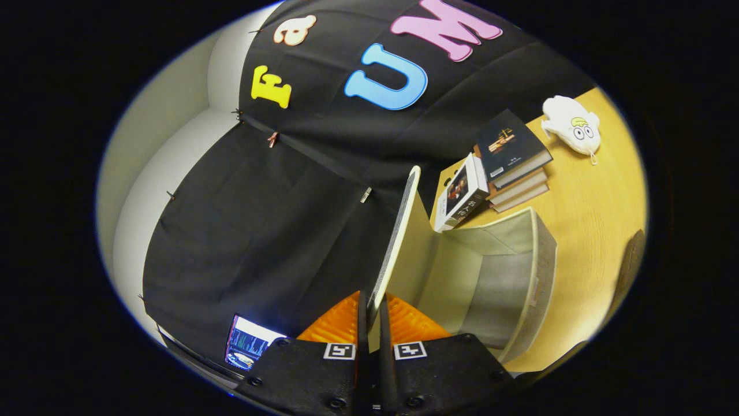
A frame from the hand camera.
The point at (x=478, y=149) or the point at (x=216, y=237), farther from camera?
The point at (x=216, y=237)
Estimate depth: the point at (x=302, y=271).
Approx. 92.1 cm
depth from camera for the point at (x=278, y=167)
Approx. 104.7 cm
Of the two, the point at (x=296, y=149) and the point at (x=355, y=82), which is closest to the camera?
The point at (x=355, y=82)
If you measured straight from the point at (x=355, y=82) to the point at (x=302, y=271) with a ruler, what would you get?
Approx. 108.4 cm
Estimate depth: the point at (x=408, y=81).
Approx. 54.7 cm
